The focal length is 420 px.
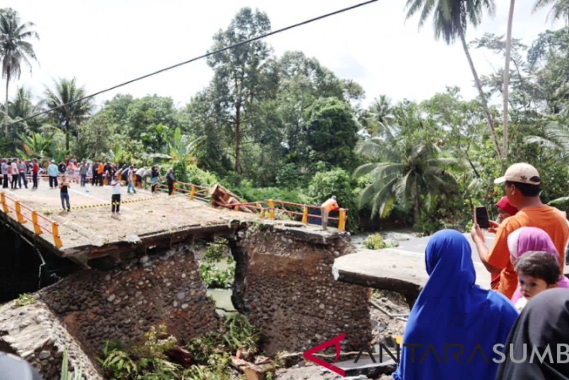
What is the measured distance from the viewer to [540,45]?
96.6ft

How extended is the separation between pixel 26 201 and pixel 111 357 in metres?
7.85

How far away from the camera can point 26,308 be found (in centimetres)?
820

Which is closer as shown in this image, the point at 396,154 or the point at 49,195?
the point at 49,195

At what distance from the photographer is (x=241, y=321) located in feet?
40.9

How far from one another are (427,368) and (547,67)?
27.6m

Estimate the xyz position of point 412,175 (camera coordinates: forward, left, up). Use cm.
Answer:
(2216, -683, 79)

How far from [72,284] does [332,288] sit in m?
6.74

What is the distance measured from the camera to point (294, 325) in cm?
1234

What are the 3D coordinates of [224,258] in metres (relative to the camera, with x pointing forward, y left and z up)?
(20.09, 2.92, -3.31)

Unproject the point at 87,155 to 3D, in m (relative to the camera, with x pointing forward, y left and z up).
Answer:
(30.28, 14.36, 2.50)

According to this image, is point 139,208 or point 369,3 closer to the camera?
point 369,3

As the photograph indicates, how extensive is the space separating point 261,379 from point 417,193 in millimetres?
14899

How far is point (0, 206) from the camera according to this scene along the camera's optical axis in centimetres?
1307

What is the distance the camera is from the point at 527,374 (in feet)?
5.22

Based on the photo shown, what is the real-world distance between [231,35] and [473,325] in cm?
2549

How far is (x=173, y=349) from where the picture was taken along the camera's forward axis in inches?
415

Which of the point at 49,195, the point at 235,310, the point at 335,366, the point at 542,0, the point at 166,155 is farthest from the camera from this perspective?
the point at 166,155

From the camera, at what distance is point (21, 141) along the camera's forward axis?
3247cm

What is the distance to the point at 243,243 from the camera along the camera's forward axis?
12.7m

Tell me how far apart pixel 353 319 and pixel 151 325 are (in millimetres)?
5507

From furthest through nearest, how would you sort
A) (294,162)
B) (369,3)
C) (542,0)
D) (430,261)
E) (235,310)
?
(294,162) → (542,0) → (235,310) → (369,3) → (430,261)

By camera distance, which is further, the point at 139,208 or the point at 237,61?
the point at 237,61
